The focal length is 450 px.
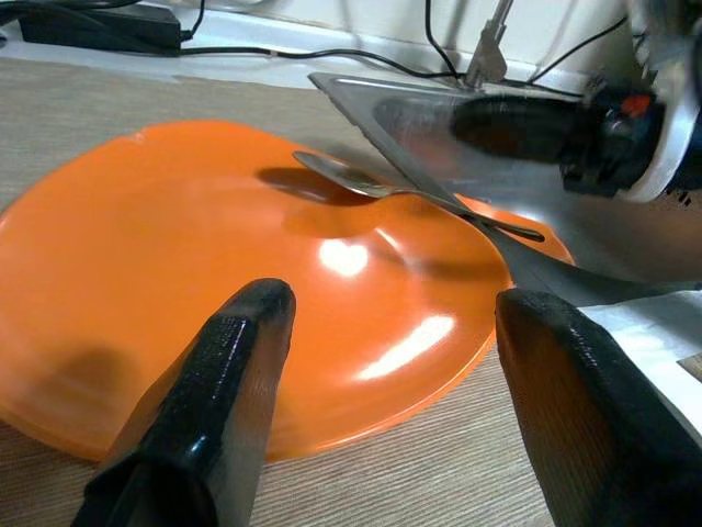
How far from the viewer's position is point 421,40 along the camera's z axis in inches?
25.31

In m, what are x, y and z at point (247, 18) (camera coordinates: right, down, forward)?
(-0.128, -0.290, 0.517)

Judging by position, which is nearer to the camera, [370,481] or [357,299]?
[370,481]

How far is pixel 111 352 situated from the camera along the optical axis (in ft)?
0.504

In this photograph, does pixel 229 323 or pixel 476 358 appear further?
pixel 476 358

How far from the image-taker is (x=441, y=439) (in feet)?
0.556

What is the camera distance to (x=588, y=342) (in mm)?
72

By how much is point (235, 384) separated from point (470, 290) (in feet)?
0.609

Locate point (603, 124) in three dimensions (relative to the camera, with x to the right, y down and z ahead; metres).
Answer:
(0.124, -0.071, 0.222)

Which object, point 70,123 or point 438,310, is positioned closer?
point 438,310

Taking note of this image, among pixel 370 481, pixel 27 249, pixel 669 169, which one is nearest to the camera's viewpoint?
pixel 370 481

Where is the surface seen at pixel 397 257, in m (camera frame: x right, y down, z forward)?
(0.023, -0.004, 0.246)

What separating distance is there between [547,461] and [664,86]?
212 mm

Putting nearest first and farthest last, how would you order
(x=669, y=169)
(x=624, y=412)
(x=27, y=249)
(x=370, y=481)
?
(x=624, y=412) < (x=370, y=481) < (x=27, y=249) < (x=669, y=169)

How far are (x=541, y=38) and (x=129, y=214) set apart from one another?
0.730 meters

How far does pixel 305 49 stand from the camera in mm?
558

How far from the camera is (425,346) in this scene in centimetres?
19.9

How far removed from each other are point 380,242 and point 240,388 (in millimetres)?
193

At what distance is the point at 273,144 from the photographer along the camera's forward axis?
292 mm

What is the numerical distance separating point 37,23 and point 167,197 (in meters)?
0.289

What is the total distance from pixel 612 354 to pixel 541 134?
0.190 metres

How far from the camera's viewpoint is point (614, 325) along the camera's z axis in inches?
10.13

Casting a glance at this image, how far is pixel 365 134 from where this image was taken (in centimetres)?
40.7
